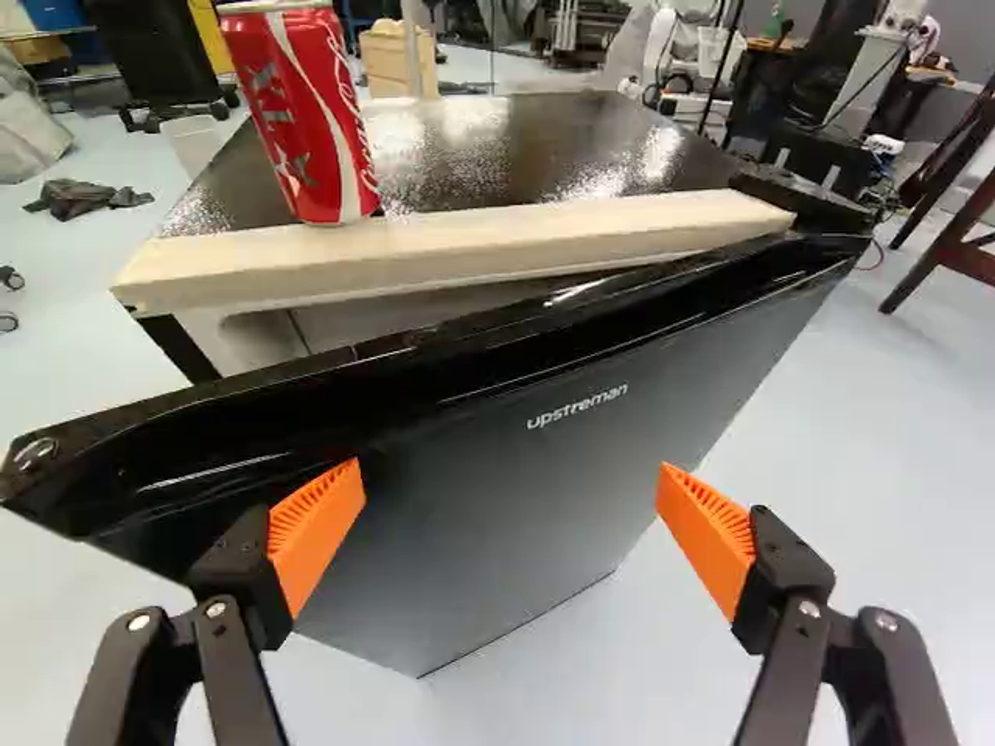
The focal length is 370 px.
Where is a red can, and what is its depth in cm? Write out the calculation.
Position in the image: (307, 118)
Endpoints: (255, 124), (356, 100)
Size in the image = sqrt((356 - 255)^2 + (124 - 100)^2) = 104 px
Physical size: about 5.6 cm
Depth = focal length * physical size / size in the image = 370 * 5.6 / 104 = 19.9 cm
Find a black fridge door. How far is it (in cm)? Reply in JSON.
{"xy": [513, 467], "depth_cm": 25.1}
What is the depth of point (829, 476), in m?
1.03
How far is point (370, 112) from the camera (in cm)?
41.5
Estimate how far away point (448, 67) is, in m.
4.69
